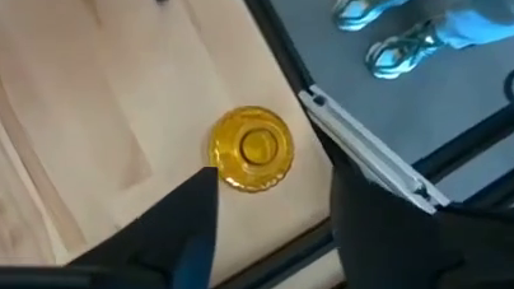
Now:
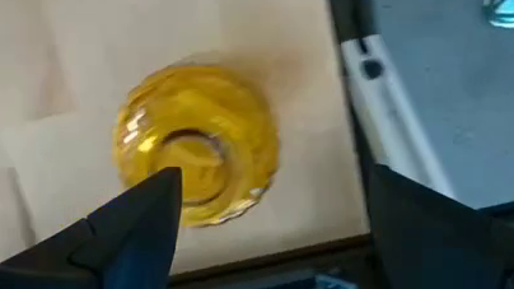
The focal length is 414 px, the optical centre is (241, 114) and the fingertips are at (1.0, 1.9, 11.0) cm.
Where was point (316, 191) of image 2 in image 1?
[312, 183]
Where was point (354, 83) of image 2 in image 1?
[312, 111]
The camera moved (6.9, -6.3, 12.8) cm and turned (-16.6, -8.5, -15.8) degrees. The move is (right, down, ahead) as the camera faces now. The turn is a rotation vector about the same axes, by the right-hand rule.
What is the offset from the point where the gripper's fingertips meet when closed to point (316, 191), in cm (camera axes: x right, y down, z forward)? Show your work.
In image 1: (312, 183)
Lens distortion: small
Corrected for the turn = (312, 183) rotated by (16.6, 8.5, 15.8) degrees = (370, 90)
Parallax in y = 90 − 191 = -101 px
Pixels from centre = 90 − 114 = -24 px
Depth = (focal length × move down − pixels from centre × move ahead) / parallax = (414 × (-6.3) − (-24) × 12.8) / (-101) = (-2608.2 − (-307.2)) / (-101) = -2301 / (-101) = 22.8 cm
Right of the camera = (x − centre x) × depth / focal length = (316 − 241) × 22.8 / 414 = 4.1 cm
Down from the camera = (y − centre y) × depth / focal length = (191 − 114) × 22.8 / 414 = 4.2 cm
From the fingertips = (right, down, depth) − fingertips = (4.1, 4.2, 22.8) − (1.0, 1.9, 11.0) = (3.1, 2.3, 11.8) cm
If I closed now, would that point be between the fingertips? no
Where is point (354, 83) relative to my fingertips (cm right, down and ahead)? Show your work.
In image 1: (312, 111)
Lens distortion: small
Corrected for the turn = (312, 111) rotated by (16.6, 8.5, 15.8) degrees = (396, 17)
Parallax in y = 17 − 83 = -66 px
Pixels from centre = 17 − 114 = -97 px
Depth = (focal length × move down − pixels from centre × move ahead) / parallax = (414 × (-6.3) − (-97) × 12.8) / (-66) = (-2608.2 − (-1241.6)) / (-66) = -1366.6 / (-66) = 20.7 cm
Right of the camera = (x − centre x) × depth / focal length = (354 − 241) × 20.7 / 414 = 5.6 cm
Down from the camera = (y − centre y) × depth / focal length = (83 − 114) × 20.7 / 414 = -1.5 cm
From the fingertips = (right, down, depth) − fingertips = (5.6, -1.5, 20.7) − (1.0, 1.9, 11.0) = (4.6, -3.4, 9.7) cm
If I closed now, would that point be between the fingertips? no
